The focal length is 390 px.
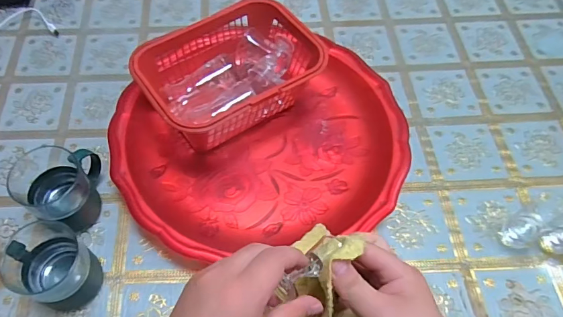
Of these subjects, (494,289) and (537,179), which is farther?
(537,179)

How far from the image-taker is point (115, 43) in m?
0.606

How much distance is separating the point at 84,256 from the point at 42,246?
0.046 m

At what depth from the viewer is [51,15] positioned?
24.64 inches

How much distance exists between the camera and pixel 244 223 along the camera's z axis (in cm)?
44.7

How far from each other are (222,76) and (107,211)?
0.233m

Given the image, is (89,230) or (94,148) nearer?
(89,230)

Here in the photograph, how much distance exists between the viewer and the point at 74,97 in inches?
21.21

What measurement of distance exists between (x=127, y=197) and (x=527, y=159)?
1.666ft

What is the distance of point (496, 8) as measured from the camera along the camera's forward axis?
0.723m

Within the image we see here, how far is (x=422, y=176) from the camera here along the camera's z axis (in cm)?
51.5

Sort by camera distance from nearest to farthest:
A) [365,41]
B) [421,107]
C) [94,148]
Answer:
[94,148] < [421,107] < [365,41]

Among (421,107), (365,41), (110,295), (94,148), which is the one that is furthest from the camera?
(365,41)

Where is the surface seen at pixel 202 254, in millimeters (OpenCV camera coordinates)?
(-82, 100, 389)

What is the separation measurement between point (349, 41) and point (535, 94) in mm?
276

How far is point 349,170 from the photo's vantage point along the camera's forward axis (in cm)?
49.7

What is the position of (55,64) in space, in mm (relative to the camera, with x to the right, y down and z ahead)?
(-343, -142, 570)

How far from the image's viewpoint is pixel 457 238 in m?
0.471

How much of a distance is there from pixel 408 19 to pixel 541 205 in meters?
0.354

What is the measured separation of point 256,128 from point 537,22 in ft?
1.692

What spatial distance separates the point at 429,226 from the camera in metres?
0.477

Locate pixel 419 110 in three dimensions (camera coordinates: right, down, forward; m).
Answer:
(0.190, -0.064, 0.578)

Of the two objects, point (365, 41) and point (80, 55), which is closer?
point (80, 55)
